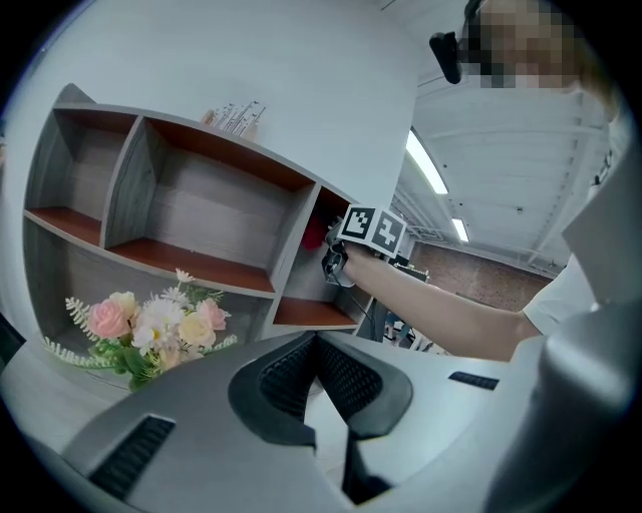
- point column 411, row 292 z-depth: 20.4 cm.
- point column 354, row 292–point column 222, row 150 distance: 46.9 cm.
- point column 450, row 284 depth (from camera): 398.3 cm.
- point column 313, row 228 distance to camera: 38.6 cm.
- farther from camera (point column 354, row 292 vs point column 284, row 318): Point column 354, row 292.
